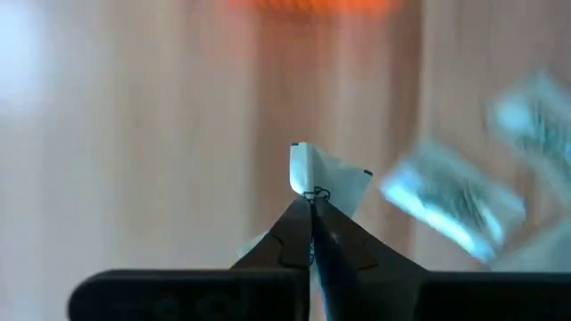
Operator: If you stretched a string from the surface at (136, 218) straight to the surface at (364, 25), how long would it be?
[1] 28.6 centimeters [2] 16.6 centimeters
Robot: [2]
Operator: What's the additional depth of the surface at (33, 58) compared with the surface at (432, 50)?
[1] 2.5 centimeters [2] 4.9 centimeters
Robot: [1]
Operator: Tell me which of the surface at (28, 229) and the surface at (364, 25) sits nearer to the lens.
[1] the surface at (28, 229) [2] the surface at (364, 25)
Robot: [2]
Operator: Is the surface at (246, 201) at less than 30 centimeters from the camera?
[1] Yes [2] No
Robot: [1]
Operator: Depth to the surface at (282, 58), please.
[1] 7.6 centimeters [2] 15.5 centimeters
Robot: [2]
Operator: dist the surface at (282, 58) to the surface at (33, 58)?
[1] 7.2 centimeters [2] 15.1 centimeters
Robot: [2]
